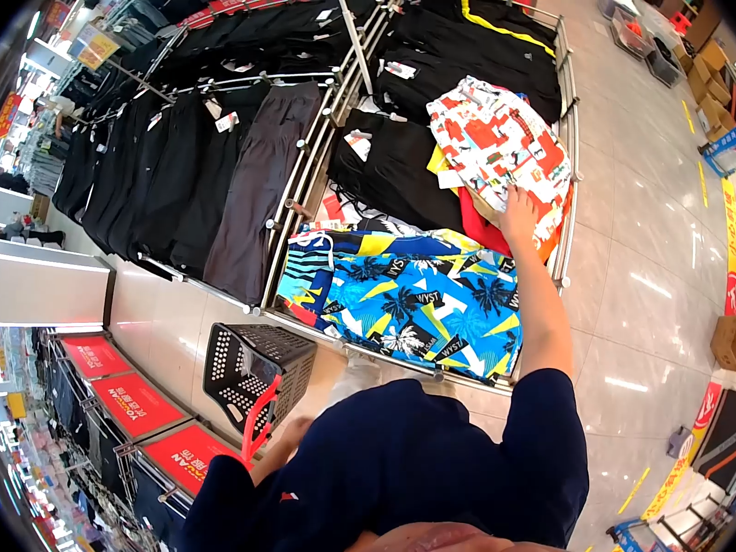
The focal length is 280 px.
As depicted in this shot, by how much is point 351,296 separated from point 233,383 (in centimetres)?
97.8

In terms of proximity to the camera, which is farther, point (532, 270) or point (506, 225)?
point (506, 225)

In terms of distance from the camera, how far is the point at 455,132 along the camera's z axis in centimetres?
63.6

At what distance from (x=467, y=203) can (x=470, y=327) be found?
0.306m

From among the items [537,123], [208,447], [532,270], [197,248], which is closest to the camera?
[532,270]

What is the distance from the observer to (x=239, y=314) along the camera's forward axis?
1.661m

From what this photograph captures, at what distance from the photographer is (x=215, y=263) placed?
806 mm

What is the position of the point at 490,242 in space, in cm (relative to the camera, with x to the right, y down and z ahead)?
(31.0, -8.5, 66.4)

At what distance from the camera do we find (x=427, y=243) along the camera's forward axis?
0.654 meters

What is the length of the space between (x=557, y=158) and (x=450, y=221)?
348 millimetres

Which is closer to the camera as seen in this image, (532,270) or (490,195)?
(532,270)

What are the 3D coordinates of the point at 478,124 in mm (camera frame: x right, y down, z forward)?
(276, -381, 600)

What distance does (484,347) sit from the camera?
0.610 meters

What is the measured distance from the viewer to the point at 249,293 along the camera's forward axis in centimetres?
71.8

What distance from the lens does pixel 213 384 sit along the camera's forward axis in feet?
3.679

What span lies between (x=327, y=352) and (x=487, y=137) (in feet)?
3.986

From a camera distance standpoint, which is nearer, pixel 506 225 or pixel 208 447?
pixel 506 225

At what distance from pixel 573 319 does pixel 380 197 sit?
130.9 cm

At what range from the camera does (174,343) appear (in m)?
1.617

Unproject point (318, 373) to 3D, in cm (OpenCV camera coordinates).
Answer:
(-26.0, 51.4, 141.5)

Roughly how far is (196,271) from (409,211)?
0.670 m

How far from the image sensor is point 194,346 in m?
1.640

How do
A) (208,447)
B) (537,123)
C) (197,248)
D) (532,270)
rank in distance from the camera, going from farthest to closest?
(208,447)
(197,248)
(537,123)
(532,270)
